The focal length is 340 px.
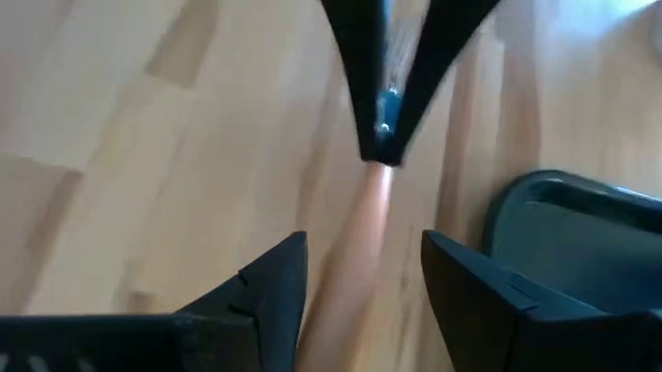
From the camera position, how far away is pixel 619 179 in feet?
1.01

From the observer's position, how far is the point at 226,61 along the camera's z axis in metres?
0.23

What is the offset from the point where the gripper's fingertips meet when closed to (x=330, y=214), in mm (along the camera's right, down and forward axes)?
(-15, 0, 118)

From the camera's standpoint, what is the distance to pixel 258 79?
23.6 cm

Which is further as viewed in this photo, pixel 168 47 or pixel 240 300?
pixel 168 47

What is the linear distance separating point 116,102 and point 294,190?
12.4 centimetres

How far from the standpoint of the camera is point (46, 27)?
20.7 centimetres

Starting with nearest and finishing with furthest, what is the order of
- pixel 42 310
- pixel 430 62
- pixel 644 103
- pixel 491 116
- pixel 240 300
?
pixel 240 300 → pixel 430 62 → pixel 42 310 → pixel 491 116 → pixel 644 103

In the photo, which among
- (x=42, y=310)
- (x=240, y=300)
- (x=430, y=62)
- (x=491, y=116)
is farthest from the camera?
(x=491, y=116)

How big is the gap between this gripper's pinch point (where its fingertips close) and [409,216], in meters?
0.14

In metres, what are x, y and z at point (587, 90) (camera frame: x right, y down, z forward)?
(0.243, -0.094, 0.324)

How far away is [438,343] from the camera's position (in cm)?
22.6

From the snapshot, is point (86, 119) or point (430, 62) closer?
point (430, 62)

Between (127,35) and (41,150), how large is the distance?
0.09 metres

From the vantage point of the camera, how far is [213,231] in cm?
20.5

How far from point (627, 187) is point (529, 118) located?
0.12 meters

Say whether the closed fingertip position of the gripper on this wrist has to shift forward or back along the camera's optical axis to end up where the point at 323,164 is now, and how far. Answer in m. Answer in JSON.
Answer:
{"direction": "forward", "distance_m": 0.125}

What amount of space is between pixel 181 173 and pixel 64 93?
0.275ft

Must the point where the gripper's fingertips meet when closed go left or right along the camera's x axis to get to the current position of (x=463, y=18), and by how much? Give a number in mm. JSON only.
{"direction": "right", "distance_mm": 25}

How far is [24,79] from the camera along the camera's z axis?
197mm

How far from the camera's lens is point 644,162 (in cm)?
32.1

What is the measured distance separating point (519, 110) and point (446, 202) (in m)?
0.12

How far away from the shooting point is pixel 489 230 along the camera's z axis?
9.23 inches

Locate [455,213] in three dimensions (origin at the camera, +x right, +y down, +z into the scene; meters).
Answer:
(0.089, 0.020, 0.253)

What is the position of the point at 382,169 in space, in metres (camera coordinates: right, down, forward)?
(0.018, -0.007, 0.137)

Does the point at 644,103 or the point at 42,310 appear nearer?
the point at 42,310

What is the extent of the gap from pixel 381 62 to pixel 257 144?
0.435 ft
